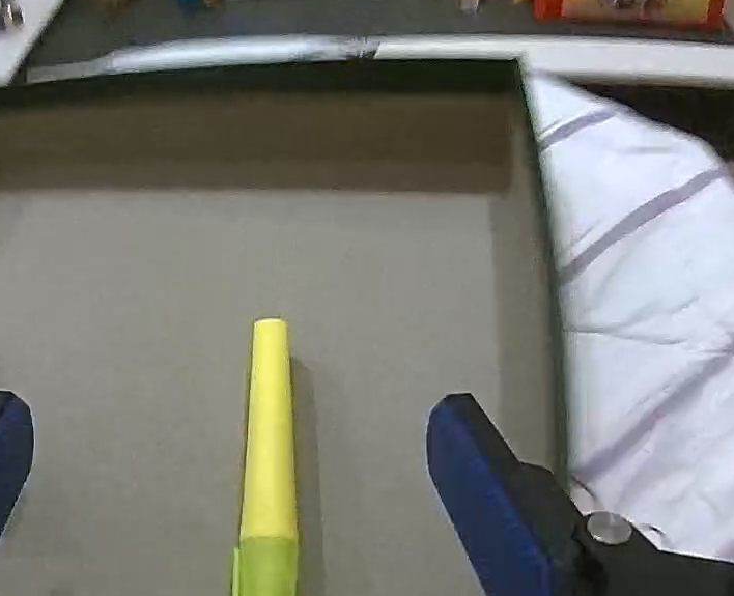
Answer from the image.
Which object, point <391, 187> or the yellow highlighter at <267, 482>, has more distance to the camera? point <391, 187>
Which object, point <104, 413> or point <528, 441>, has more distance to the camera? point <104, 413>
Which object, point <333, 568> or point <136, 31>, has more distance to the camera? point <136, 31>
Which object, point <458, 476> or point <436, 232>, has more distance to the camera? point <436, 232>
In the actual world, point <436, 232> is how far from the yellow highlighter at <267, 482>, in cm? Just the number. 12.7
